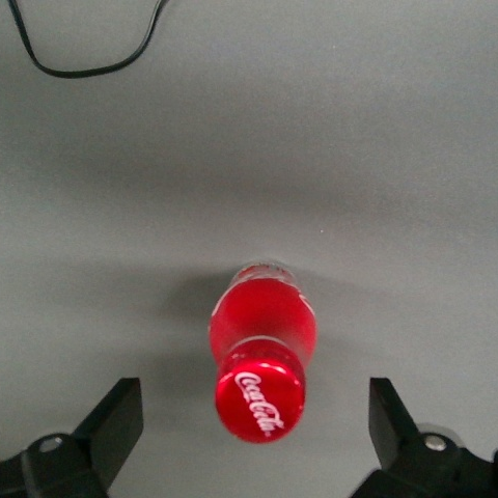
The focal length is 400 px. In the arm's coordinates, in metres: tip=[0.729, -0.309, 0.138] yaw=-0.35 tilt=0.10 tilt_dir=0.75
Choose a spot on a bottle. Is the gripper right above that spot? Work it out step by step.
Bottle: at (263, 316)
Where the gripper would land: (250, 386)
Offset right in the image ≈ 0.005 m
Offset up in the image ≈ 0.030 m
Image right, in the arm's axes = (cos(yaw), sin(yaw)) = (cos(-0.35), sin(-0.35)) = (0.939, -0.343)
Image up, in the arm's axes = (-sin(yaw), cos(yaw)) = (0.343, 0.939)
Move = offset right × image right + offset up × image up = 0.005 × (0.939, -0.343) + 0.030 × (0.343, 0.939) = (0.015, 0.026) m
New position = tip + move = (0.729, -0.309) + (0.015, 0.026) = (0.744, -0.283) m
Length of the move = √(0.015² + 0.026²) = 0.030 m
Lined up (within 0.02 m)? 0.030 ≥ 0.02, so no
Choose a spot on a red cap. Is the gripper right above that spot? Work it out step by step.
Red cap: at (261, 400)
Where the gripper would land: (250, 386)
Offset right in the image ≈ 0.005 m
Offset up in the image ≈ 0.016 m, ignoring height (the point only appears below the landing spot because of the viewpoint)
Image right, in the arm's axes = (cos(yaw), sin(yaw)) = (cos(-0.35), sin(-0.35)) = (0.939, -0.343)
Image up, in the arm's axes = (-sin(yaw), cos(yaw)) = (0.343, 0.939)
Move = offset right × image right + offset up × image up = 0.005 × (0.939, -0.343) + 0.016 × (0.343, 0.939) = (0.010, 0.013) m
New position = tip + move = (0.729, -0.309) + (0.010, 0.013) = (0.739, -0.296) m
Length of the move = √(0.010² + 0.013²) = 0.016 m
Lined up (within 0.02 m)? 0.016 < 0.02, so yes
